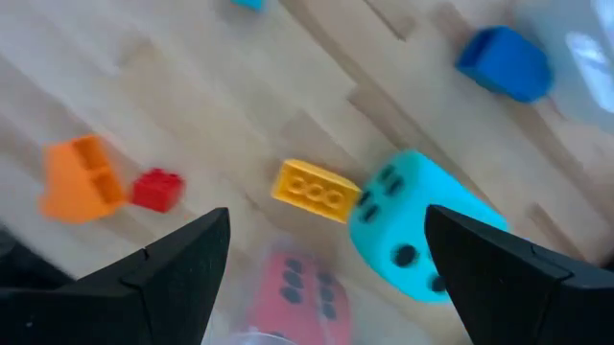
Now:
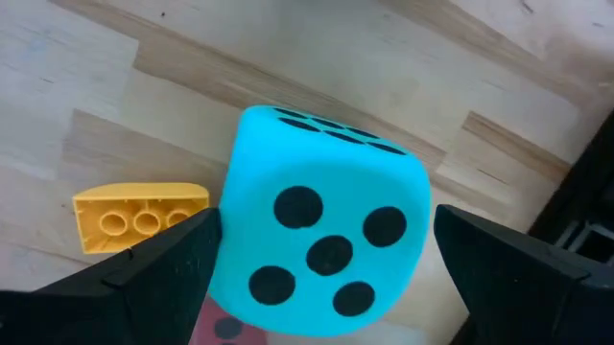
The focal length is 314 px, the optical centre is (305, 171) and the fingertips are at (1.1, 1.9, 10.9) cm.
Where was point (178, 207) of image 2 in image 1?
[335, 190]
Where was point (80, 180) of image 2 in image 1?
[280, 149]
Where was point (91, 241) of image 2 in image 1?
[277, 190]
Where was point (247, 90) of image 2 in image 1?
[404, 136]
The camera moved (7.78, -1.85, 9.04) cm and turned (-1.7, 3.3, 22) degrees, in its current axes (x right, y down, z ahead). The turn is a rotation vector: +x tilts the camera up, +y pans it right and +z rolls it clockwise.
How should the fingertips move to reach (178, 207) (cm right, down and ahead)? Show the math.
Match in image 1: (335, 190)
Lens distortion: small
Corrected for the turn = (335, 190) rotated by (1.7, -3.3, -22) degrees = (320, 172)
Shift in x = 320 - 178 = 142 px
Pixels from centre = 320 - 305 = 15 px
Depth = (focal length * move right - pixels from centre * move ahead) / shift = (314 * 7.78 - 15 * 9.04) / 142 = (2442.92 - 135.6) / 142 = 2307.32 / 142 = 16.2 cm
Right of the camera = (x - centre x) * depth / focal length = (178 - 305) * 16.2 / 314 = -6.6 cm
Down from the camera = (y - centre y) * depth / focal length = (207 - 171) * 16.2 / 314 = 1.9 cm
Offset = (right, down, depth) - fingertips = (-6.6, 1.9, 16.2) - (1.1, 1.9, 10.9) = (-7.7, 0.0, 5.3) cm
Would closing now pinch that exact spot? no
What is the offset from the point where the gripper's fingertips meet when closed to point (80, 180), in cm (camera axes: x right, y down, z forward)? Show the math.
Match in image 1: (280, 149)
Lens distortion: small
Corrected for the turn = (280, 149) rotated by (1.7, -3.3, -22) degrees = (254, 154)
Shift in x = 254 - 80 = 174 px
Pixels from centre = 254 - 305 = -51 px
Depth = (focal length * move right - pixels from centre * move ahead) / shift = (314 * 7.78 - (-51) * 9.04) / 174 = (2442.92 - (-461.04)) / 174 = 2903.96 / 174 = 16.7 cm
Right of the camera ≈ -12.2 cm
Down from the camera ≈ 0.5 cm
Offset = (right, down, depth) - fingertips = (-12.2, 0.5, 16.7) - (1.1, 1.9, 10.9) = (-13.3, -1.4, 5.8) cm
Would closing now pinch that exact spot? no
